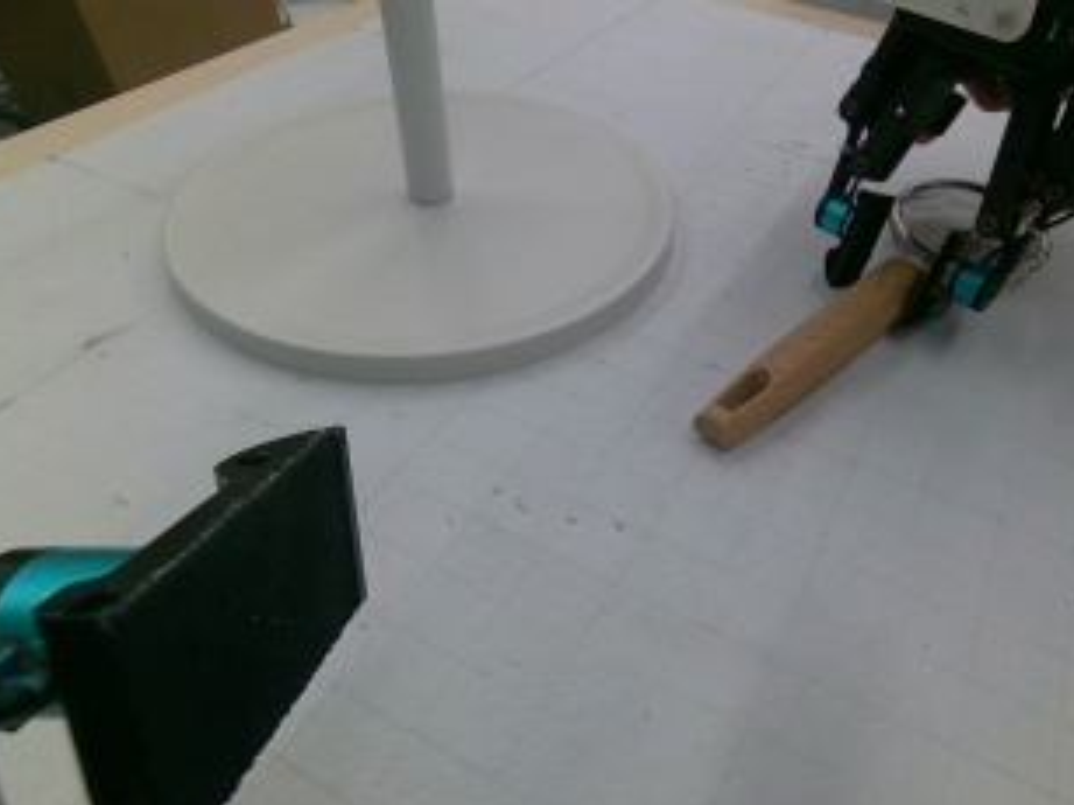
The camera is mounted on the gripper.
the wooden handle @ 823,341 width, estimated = 2.1 cm
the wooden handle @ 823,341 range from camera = 27.0 cm
